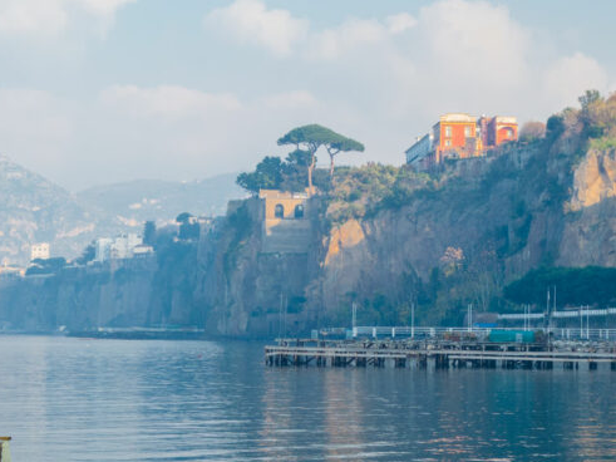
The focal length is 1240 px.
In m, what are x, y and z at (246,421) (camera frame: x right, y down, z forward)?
(-3.15, 9.78, 64.13)

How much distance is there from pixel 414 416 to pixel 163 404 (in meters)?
17.5

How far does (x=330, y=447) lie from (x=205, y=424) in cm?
1254

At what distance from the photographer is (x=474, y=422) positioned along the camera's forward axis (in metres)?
62.6

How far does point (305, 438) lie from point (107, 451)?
353 inches

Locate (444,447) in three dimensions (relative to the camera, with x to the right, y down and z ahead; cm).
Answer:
(565, 894, 5124)

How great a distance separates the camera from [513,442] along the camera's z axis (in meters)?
53.3

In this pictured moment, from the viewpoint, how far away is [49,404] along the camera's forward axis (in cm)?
7783

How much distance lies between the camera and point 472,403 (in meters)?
74.9

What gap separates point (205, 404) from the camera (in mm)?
75826

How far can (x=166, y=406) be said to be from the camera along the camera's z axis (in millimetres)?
75148

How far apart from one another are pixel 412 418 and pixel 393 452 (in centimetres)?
1552

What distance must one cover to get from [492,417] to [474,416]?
46.2 inches

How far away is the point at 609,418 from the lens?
208ft

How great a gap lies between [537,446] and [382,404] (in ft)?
75.7

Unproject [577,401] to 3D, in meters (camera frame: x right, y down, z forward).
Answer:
(16.54, 10.43, 75.79)

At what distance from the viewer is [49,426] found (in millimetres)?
62749

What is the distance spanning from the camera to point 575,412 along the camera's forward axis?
67779 mm
